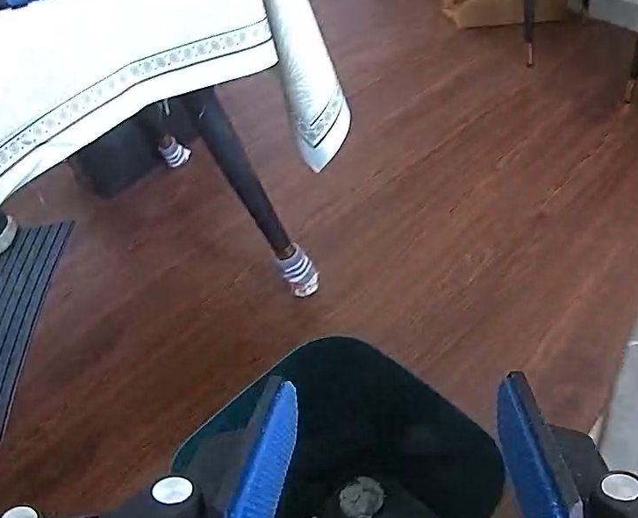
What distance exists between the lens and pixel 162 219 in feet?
3.59

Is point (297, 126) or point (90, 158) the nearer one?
point (297, 126)

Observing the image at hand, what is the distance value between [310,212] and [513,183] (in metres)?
0.40

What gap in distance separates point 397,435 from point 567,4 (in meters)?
1.53

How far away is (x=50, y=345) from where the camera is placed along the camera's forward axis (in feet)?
2.99

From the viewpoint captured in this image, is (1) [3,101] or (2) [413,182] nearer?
(1) [3,101]

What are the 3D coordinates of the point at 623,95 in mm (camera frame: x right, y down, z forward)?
(747, -411, 1141)

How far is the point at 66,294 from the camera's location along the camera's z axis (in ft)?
3.27

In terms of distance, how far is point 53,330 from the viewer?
93.4 centimetres

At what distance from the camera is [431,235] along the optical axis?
93.1 cm

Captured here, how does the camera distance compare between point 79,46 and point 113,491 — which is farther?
point 113,491

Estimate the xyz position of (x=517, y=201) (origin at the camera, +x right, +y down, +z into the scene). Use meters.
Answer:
(0.367, -0.107, 0.950)

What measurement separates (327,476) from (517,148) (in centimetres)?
77.8

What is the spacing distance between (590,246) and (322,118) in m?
0.55

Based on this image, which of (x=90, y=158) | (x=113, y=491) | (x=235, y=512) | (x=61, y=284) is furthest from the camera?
(x=90, y=158)

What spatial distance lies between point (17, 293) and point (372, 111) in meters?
0.91

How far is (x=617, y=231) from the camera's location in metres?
0.85

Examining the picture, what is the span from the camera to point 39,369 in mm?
875

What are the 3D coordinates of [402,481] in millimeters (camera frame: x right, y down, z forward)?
(96, 273, 616)

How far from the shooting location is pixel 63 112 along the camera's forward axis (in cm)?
44.5

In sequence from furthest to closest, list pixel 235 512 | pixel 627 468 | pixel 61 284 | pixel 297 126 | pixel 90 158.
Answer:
1. pixel 90 158
2. pixel 61 284
3. pixel 297 126
4. pixel 627 468
5. pixel 235 512

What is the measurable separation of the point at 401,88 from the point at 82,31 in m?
1.01

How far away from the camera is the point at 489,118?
45.24 inches
